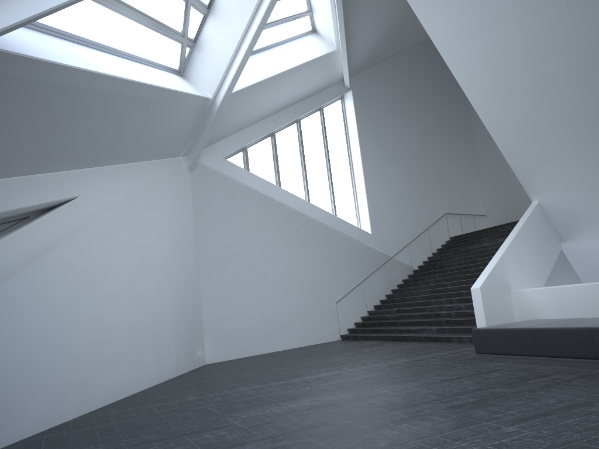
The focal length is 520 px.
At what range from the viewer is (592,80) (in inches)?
436

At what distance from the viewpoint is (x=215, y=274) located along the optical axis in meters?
15.1

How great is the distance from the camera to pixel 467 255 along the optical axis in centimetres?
1928

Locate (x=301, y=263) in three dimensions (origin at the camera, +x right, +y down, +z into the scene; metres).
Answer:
(0.07, 1.32, 17.34)

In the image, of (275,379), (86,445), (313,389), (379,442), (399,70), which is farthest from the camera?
(399,70)

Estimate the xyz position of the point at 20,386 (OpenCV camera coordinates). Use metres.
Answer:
(-3.70, 2.15, 6.86)

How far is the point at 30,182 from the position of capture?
26.5 feet

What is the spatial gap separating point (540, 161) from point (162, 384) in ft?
38.0

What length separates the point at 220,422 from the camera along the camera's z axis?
6.44 metres

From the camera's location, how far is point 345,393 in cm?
747

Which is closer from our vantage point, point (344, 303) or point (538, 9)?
point (538, 9)

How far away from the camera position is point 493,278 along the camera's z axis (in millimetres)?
12571

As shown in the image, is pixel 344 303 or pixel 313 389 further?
pixel 344 303

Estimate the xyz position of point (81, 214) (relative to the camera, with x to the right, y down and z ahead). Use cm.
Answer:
(-380, -17, 905)

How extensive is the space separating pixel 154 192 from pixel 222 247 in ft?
12.0

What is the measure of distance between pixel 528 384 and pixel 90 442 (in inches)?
213

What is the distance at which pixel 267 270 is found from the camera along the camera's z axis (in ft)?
53.7

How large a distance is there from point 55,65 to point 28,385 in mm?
4320

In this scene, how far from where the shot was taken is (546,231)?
54.2 feet

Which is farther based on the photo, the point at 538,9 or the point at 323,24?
the point at 323,24

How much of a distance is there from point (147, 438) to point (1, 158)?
4.28 meters

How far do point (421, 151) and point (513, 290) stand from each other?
1112cm

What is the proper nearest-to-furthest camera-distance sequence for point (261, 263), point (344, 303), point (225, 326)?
point (225, 326), point (261, 263), point (344, 303)
